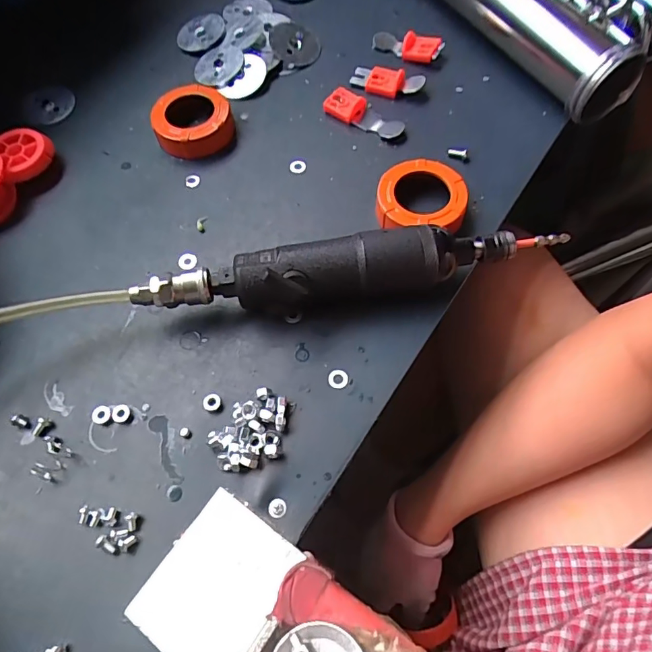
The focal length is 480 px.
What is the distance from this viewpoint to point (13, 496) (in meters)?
0.270

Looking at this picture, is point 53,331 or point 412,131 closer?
point 53,331

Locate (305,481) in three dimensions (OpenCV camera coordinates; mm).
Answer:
(-12, 87, 267)

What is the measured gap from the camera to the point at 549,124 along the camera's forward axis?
0.379 m

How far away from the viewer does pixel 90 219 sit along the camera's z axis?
1.185 ft

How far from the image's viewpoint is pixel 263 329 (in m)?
0.312

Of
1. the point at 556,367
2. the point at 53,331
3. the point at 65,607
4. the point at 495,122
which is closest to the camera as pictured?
the point at 65,607

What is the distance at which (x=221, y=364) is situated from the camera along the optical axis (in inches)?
11.84

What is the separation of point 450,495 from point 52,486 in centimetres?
27.6

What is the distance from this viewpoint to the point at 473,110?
384 mm

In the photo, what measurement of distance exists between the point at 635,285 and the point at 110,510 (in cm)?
68.0

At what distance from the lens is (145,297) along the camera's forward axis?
0.290m

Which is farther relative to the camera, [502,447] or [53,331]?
[502,447]

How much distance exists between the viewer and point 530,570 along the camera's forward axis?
1.207 feet

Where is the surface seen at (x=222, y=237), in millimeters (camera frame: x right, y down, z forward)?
(-75, -64, 345)

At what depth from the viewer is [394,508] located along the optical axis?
1.292 ft

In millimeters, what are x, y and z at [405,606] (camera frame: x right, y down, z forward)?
(67, 237, 402)

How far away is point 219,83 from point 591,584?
0.498 m

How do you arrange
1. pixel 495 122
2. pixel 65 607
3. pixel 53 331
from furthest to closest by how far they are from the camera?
pixel 495 122, pixel 53 331, pixel 65 607

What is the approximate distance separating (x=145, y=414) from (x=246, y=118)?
259 mm

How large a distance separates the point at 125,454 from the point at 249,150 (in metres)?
0.249

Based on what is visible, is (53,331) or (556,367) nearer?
(53,331)

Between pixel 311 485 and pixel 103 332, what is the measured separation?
0.170 metres
